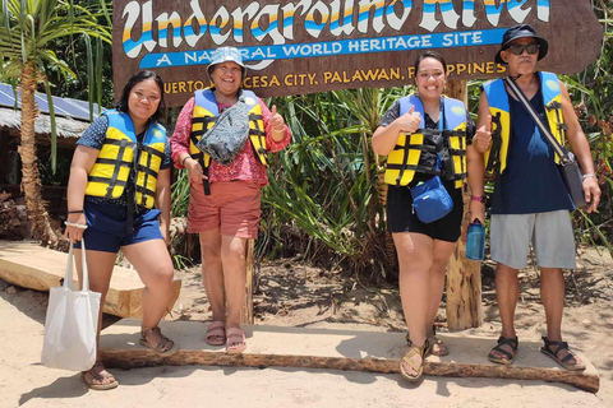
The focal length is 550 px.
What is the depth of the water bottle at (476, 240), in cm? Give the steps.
Edges: (476, 219), (474, 260)
Physical size ≈ 21.5 cm
Size in the image = √((476 - 474)² + (260 - 219)²) = 41 px
Depth = focal length · physical size / size in the image = 550 · 21.5 / 41 = 288.4 cm
